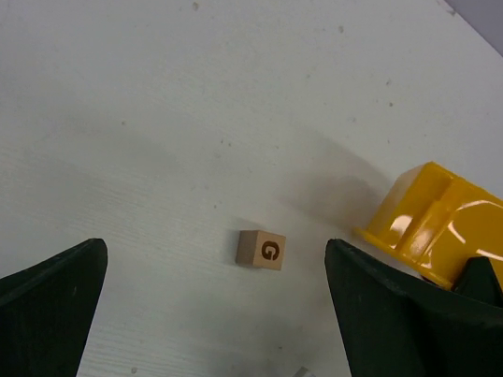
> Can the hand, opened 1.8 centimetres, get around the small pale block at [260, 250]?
No
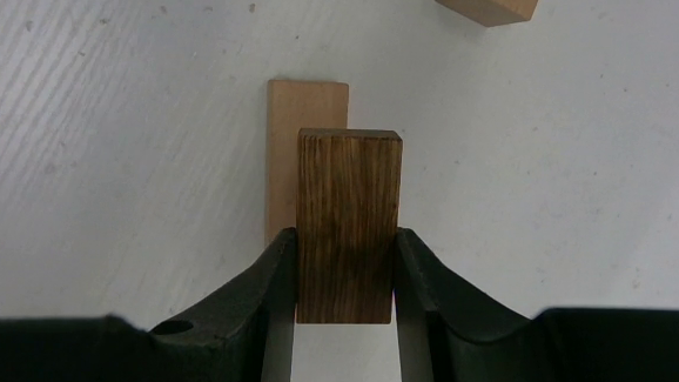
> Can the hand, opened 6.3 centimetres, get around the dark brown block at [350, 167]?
Yes
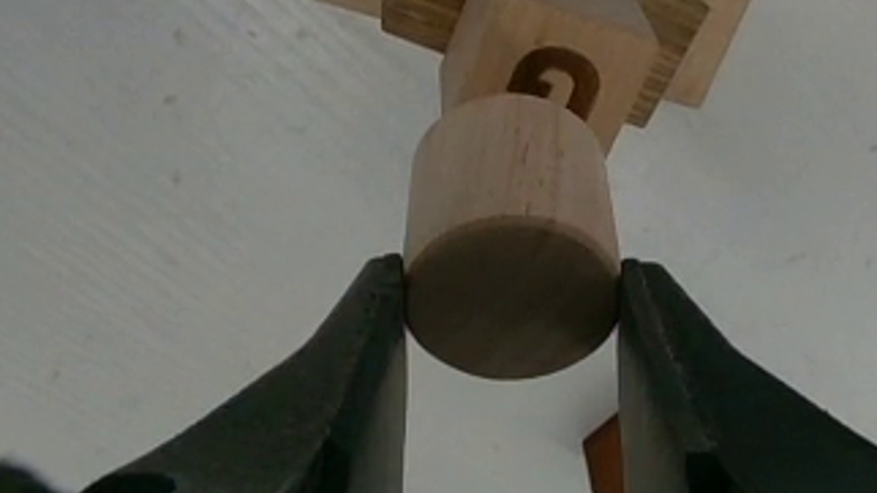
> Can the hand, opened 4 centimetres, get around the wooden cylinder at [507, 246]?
Yes
